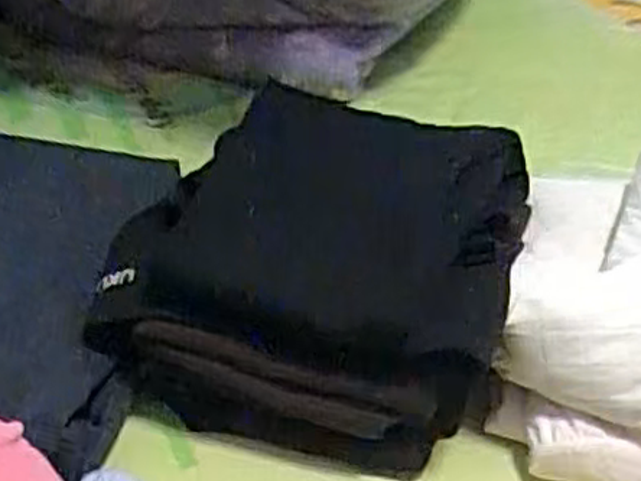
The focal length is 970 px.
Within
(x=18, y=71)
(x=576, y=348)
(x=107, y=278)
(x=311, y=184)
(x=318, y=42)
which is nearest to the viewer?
(x=576, y=348)

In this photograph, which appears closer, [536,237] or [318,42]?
[536,237]

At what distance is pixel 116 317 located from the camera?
68.7 cm

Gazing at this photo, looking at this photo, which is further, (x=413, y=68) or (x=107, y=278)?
(x=413, y=68)

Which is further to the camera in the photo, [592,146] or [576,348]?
[592,146]

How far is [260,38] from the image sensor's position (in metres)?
0.949

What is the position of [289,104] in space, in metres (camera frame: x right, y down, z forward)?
(-0.026, -0.115, 0.830)

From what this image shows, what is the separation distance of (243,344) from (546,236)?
25.3cm

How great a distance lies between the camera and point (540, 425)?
0.644m

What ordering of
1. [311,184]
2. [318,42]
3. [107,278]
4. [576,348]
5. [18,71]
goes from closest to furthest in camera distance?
[576,348], [107,278], [311,184], [318,42], [18,71]

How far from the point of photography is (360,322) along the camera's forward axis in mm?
621

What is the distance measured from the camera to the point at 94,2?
976 millimetres

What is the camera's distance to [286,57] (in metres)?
0.967

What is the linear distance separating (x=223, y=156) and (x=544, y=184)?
0.282m

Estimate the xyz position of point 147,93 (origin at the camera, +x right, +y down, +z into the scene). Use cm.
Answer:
(-16.9, -14.4, 96.0)

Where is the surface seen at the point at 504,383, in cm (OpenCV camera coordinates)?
(12.4, 9.6, 65.3)

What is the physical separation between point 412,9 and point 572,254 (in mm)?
352

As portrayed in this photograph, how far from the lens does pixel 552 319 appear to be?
617mm

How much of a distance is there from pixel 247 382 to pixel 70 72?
0.480 metres

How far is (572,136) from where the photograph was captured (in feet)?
3.268

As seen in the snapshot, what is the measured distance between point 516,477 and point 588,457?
51 mm

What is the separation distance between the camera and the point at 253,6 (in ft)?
3.019

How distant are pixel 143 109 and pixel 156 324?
1.110 ft
